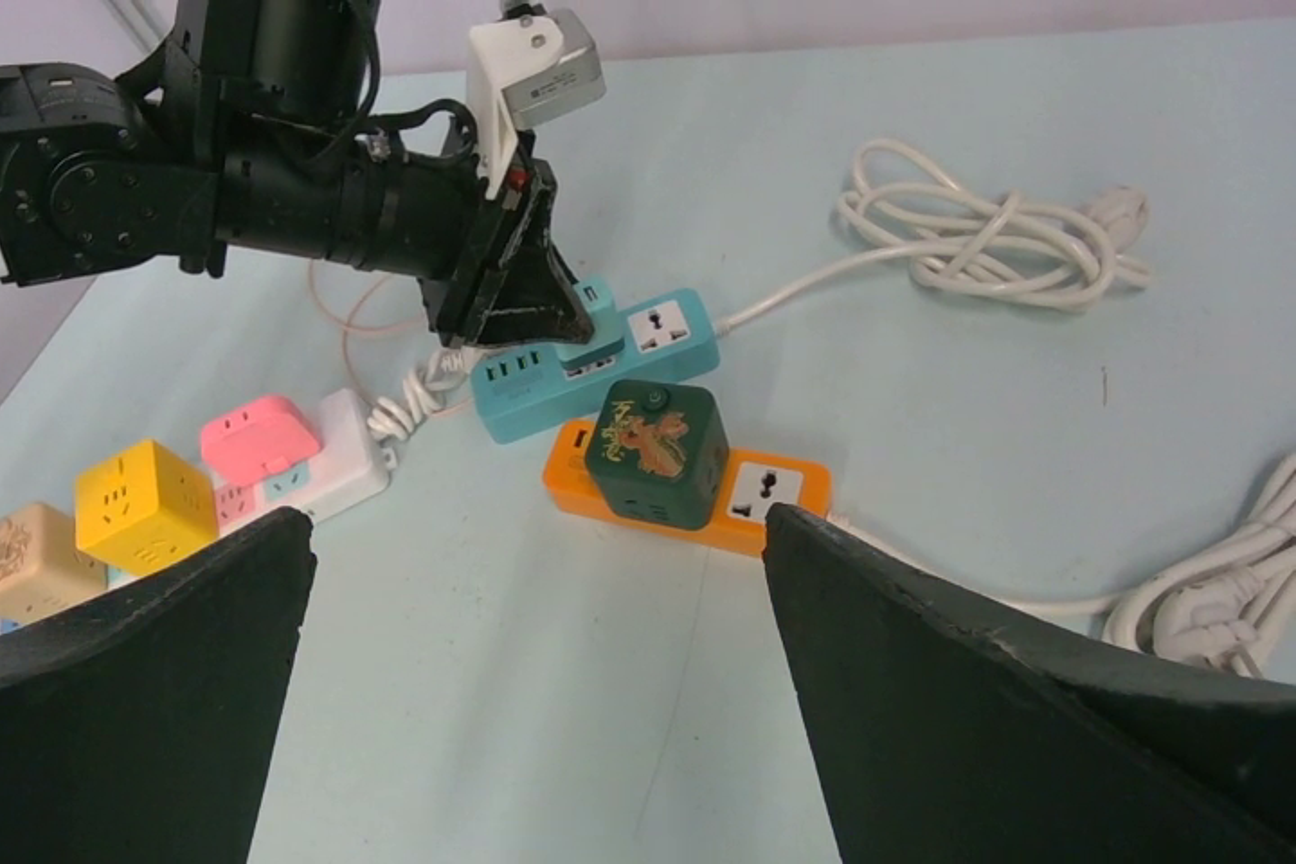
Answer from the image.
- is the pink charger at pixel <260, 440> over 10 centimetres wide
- no
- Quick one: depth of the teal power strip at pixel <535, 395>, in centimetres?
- 49.4 centimetres
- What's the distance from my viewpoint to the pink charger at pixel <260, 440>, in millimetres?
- 491 millimetres
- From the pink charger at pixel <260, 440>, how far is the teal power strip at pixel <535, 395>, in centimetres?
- 17.7 centimetres
